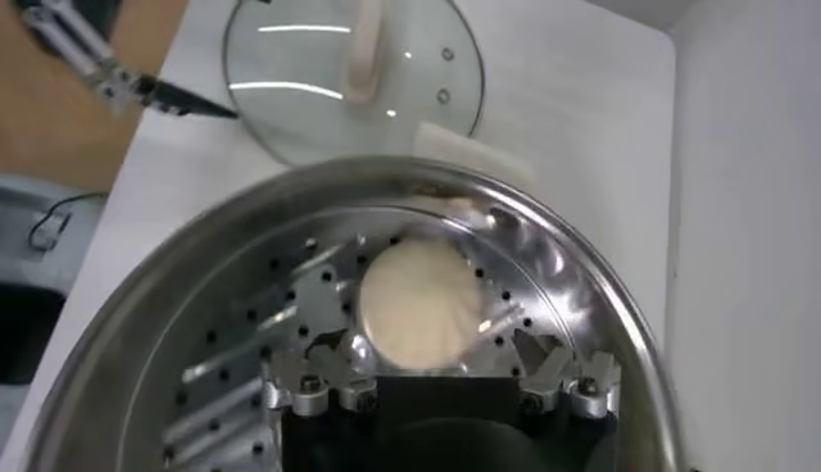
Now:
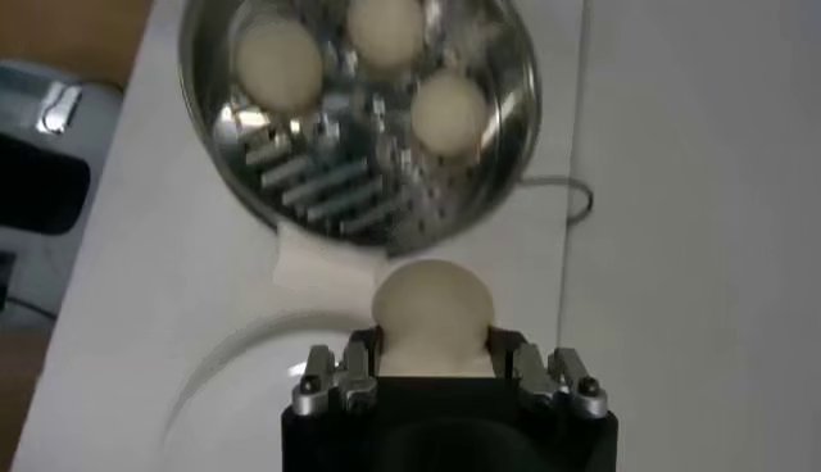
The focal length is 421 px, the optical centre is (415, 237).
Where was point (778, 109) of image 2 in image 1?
out of view
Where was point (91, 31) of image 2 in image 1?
[101, 126]
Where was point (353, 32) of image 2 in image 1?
[368, 327]
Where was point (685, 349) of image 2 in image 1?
out of view
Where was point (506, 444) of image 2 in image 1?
on the gripper
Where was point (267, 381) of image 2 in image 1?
out of view
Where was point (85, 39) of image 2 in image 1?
[94, 134]
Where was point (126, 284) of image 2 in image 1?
out of view
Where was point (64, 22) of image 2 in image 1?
[75, 117]
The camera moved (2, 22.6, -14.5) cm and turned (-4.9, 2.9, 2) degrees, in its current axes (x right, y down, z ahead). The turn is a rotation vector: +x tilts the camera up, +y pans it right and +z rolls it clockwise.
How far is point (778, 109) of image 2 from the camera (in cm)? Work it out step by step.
Match in image 1: out of view, so can't triangulate
Depth ≈ 75.8 cm
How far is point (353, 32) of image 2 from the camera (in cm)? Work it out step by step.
Match in image 1: (368, 327)
Lens distortion: small
Corrected for the turn = (368, 327) rotated by (4.9, -2.9, -2) degrees = (350, 292)
Shift in y = 292 - 32 = 260 px
Pixels from centre = 292 - 237 = 55 px
Depth = (focal length * move down - pixels from centre * move ahead) / shift = (421 * 22.6 - 55 * (-14.5)) / 260 = (9514.6 - (-797.5)) / 260 = 10312.1 / 260 = 39.7 cm
